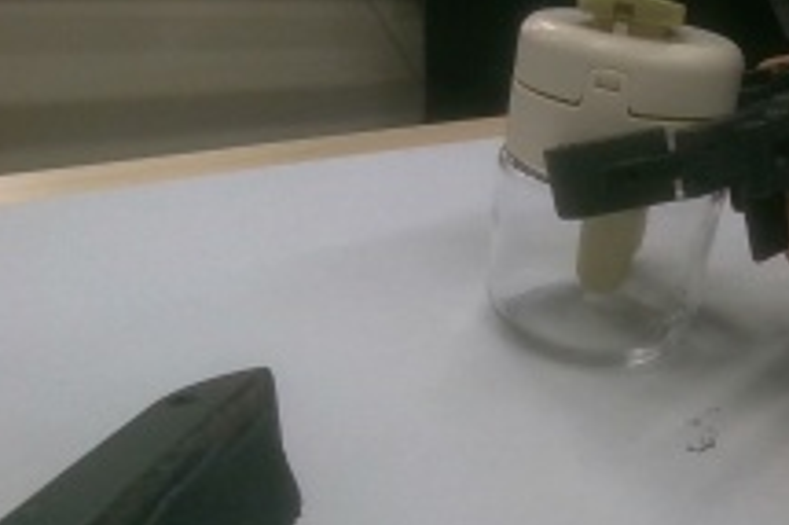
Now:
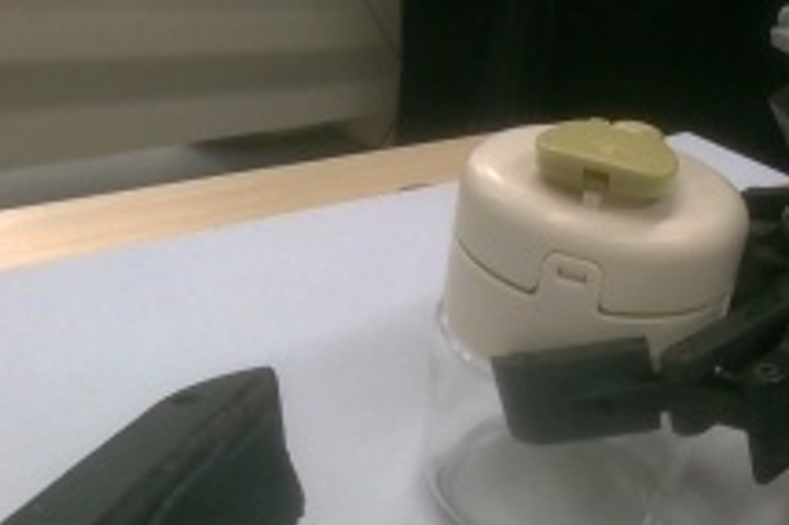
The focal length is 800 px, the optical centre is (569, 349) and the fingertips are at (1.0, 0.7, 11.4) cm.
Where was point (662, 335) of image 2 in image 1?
[677, 127]
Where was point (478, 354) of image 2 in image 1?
[534, 160]
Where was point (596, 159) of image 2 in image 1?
out of view
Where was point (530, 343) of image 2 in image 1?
[574, 138]
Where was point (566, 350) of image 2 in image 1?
[602, 139]
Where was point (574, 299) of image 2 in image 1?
[610, 105]
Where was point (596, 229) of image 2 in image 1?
[624, 50]
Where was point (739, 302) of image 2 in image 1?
[736, 112]
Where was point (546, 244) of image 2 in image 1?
[587, 64]
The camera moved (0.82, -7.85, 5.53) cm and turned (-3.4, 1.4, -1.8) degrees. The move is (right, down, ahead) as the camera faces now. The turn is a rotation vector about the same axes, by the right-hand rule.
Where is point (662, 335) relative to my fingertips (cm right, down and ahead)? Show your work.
In image 1: (677, 127)
Lens distortion: small
With the camera's turn undone = (677, 127) rotated by (3.4, -1.4, 1.8) degrees = (667, 79)
Disparity in y = 79 − 335 = -256 px
Pixels from centre = 79 − 349 = -270 px
Depth = (focal length × move down − pixels from centre × move ahead) / disparity = (800 × (-7.85) − (-270) × 5.53) / (-256) = (-6280 − (-1493.1)) / (-256) = -4786.9 / (-256) = 18.7 cm
Right of the camera = (x − centre x) × depth / focal length = (662 − 569) × 18.7 / 800 = 2.2 cm
Down from the camera = (y − centre y) × depth / focal length = (335 − 349) × 18.7 / 800 = -0.3 cm
Offset = (right, down, depth) − fingertips = (2.2, -0.3, 18.7) − (1.0, 0.7, 11.4) = (1.2, -1.0, 7.3) cm
Would the fingertips close on that exact spot? no
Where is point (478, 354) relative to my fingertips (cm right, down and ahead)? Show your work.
In image 1: (534, 160)
Lens distortion: small
With the camera's turn undone = (534, 160) rotated by (3.4, -1.4, 1.8) degrees = (520, 107)
Disparity in y = 107 − 354 = -247 px
Pixels from centre = 107 − 349 = -242 px
Depth = (focal length × move down − pixels from centre × move ahead) / disparity = (800 × (-7.85) − (-242) × 5.53) / (-247) = (-6280 − (-1338.26)) / (-247) = -4941.74 / (-247) = 20.0 cm
Right of the camera = (x − centre x) × depth / focal length = (478 − 569) × 20.0 / 800 = -2.3 cm
Down from the camera = (y − centre y) × depth / focal length = (354 − 349) × 20.0 / 800 = 0.1 cm
Offset = (right, down, depth) − fingertips = (-2.3, 0.1, 20.0) − (1.0, 0.7, 11.4) = (-3.3, -0.6, 8.6) cm
Would the fingertips close on that exact spot? no
